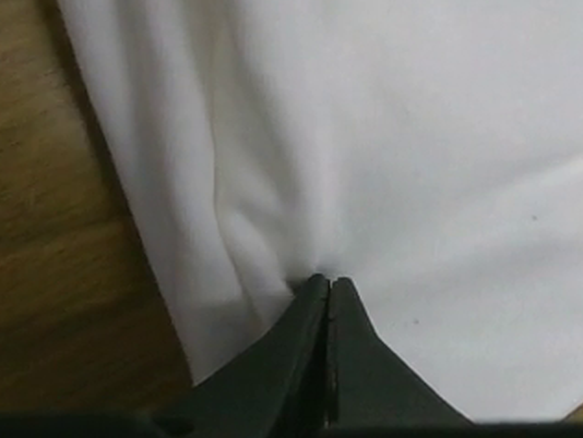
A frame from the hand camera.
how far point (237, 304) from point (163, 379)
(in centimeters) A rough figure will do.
approx. 2 centimeters
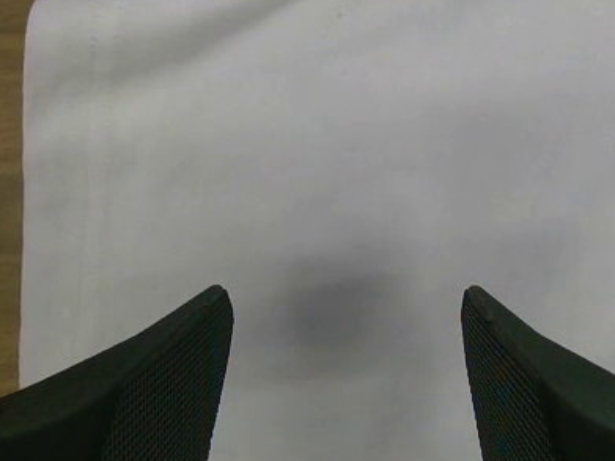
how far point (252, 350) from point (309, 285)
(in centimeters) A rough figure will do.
approx. 3 centimeters
